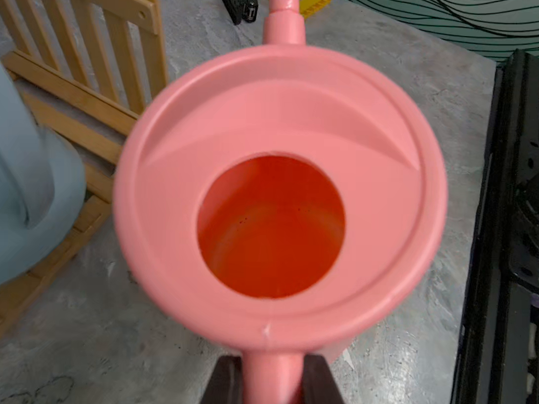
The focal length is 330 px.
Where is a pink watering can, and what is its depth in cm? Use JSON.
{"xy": [288, 146], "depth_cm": 10.1}
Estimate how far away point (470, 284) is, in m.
0.33
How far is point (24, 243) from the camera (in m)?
0.23
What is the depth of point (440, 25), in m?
0.58
